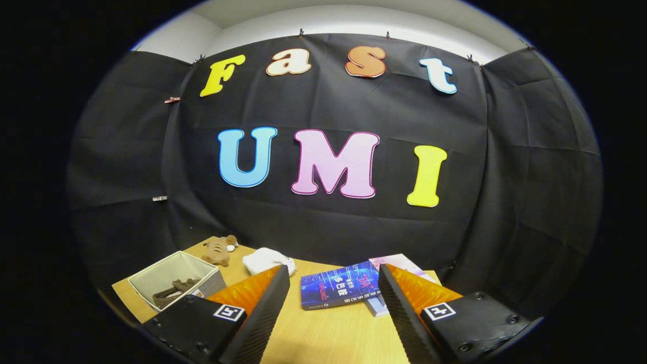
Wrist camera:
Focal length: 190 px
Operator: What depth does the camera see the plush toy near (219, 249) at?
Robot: Depth: 27.2in.
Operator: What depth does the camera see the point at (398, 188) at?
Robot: Depth: 29.9in.
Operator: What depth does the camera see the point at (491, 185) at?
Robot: Depth: 25.2in.
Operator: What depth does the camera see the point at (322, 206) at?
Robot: Depth: 32.2in.
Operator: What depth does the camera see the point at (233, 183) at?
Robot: Depth: 34.7in.
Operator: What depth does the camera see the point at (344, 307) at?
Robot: Depth: 17.9in.
